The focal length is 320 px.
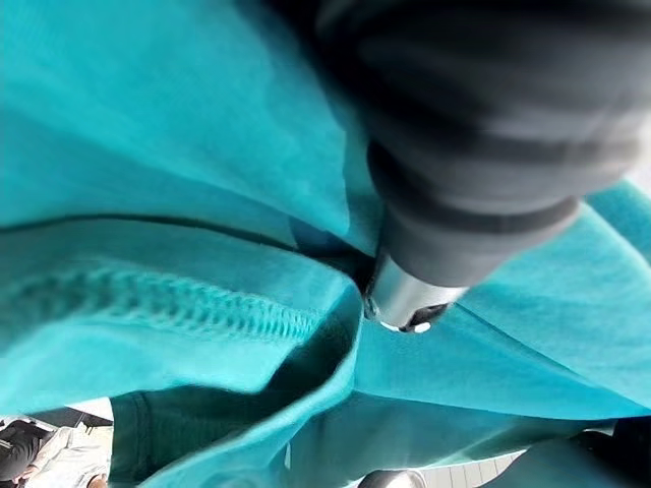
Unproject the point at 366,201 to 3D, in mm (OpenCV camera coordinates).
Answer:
(10, -18, 95)

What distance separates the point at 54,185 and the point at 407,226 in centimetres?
9.8

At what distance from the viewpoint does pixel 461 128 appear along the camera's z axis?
61 mm

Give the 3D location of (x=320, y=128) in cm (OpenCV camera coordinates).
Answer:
(-0.3, -3.5, 8.2)

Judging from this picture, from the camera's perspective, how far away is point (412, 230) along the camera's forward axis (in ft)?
0.27

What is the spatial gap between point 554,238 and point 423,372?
6.2 centimetres

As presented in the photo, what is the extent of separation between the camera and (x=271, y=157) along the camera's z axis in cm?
8.9

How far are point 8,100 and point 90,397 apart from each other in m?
0.09

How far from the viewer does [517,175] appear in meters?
0.07

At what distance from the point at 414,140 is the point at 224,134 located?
5.1 centimetres

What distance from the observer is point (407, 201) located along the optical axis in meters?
0.08

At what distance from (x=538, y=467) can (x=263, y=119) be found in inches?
8.70

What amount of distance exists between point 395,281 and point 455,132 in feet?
0.16

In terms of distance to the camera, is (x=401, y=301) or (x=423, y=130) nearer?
(x=423, y=130)

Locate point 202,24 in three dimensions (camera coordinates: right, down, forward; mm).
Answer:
(-27, -50, 67)

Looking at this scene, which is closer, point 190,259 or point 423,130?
point 423,130

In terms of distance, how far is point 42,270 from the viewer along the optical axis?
8.2 cm

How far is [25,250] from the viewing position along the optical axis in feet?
0.28

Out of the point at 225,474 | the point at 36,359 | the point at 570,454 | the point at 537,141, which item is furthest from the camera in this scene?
the point at 570,454

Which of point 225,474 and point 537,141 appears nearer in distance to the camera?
point 537,141

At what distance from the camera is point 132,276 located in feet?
0.29

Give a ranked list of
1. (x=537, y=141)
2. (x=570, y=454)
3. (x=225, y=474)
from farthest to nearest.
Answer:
1. (x=570, y=454)
2. (x=225, y=474)
3. (x=537, y=141)

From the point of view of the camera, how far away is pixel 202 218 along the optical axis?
0.339 feet
